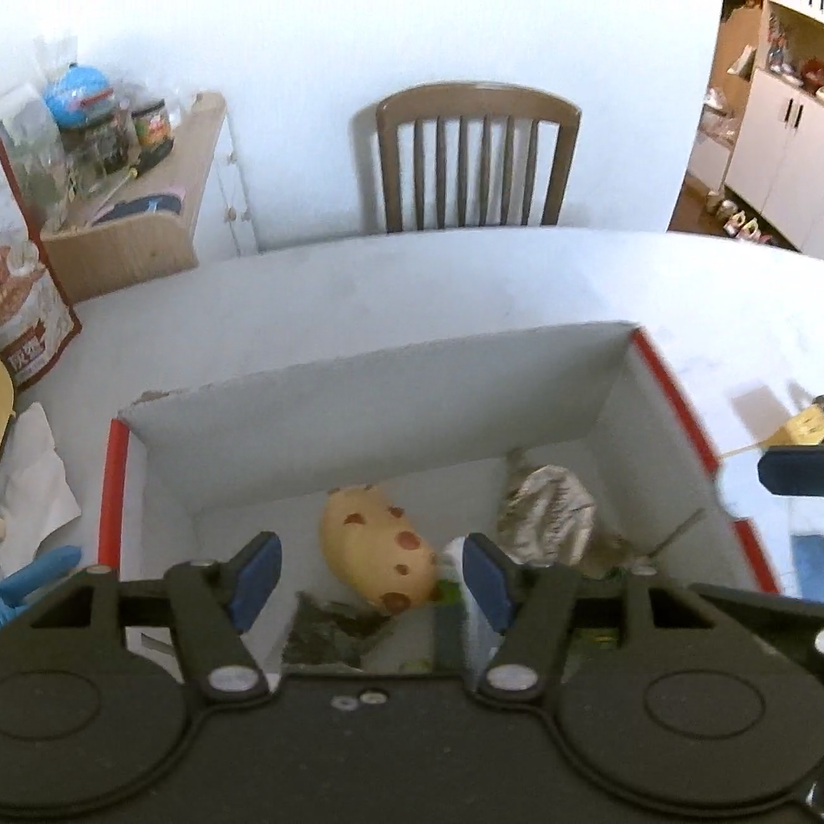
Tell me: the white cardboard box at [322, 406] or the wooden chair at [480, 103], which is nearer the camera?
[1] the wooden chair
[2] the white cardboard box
[2] the white cardboard box
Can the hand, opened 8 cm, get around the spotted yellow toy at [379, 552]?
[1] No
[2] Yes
[2] Yes
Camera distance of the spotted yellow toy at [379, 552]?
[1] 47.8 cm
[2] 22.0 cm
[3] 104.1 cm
[2] 22.0 cm
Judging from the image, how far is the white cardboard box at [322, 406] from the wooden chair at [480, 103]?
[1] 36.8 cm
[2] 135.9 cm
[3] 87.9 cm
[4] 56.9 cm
[3] 87.9 cm
